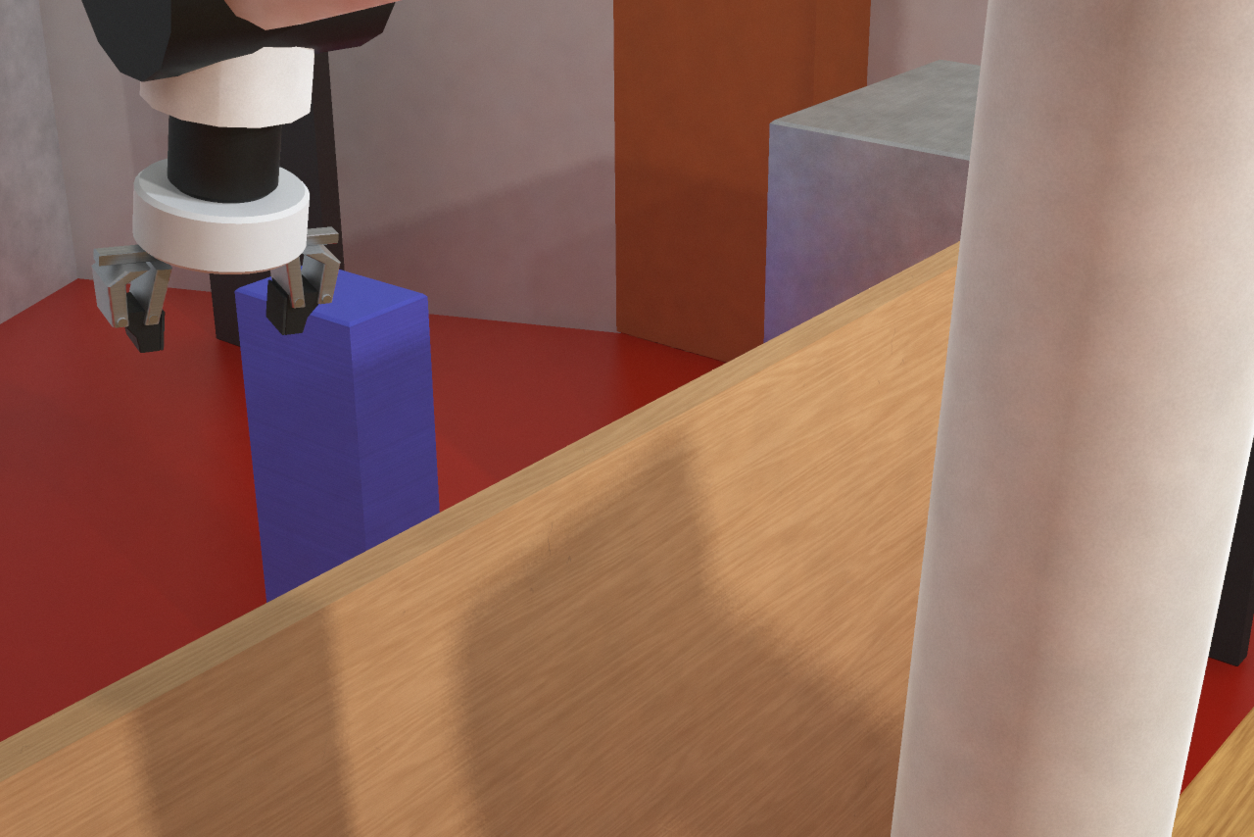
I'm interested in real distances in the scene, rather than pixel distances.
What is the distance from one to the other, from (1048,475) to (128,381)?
10.442ft

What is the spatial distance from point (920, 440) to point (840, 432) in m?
0.10

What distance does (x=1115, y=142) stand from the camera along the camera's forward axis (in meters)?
0.39

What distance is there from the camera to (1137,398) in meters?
0.41

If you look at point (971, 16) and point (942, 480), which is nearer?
point (942, 480)

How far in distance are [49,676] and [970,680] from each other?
7.251ft

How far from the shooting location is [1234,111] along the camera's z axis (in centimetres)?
38.4

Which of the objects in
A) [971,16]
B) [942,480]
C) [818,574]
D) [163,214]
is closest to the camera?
[942,480]

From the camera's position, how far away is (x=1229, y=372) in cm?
41.6

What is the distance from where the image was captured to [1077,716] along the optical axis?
45.4 cm

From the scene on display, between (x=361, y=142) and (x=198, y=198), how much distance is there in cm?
287.2

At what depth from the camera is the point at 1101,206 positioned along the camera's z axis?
0.40m

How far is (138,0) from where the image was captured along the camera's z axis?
0.75m

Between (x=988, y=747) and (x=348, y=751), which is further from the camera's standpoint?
(x=348, y=751)

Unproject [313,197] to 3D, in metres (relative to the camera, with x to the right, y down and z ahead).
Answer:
(-0.580, -0.409, 3.287)

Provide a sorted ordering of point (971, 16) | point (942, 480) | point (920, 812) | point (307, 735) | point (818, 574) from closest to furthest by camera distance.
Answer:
point (942, 480) < point (920, 812) < point (307, 735) < point (818, 574) < point (971, 16)

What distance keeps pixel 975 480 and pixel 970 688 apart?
59 millimetres

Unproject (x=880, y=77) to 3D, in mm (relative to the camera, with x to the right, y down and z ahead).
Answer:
(469, -630, 3284)

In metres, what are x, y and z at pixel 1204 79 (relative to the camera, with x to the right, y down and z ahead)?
(0.123, -0.072, 0.379)

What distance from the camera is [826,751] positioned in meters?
1.06

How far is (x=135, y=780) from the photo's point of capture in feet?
2.06

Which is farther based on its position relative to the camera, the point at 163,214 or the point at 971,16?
the point at 971,16

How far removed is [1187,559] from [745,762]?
0.58 m
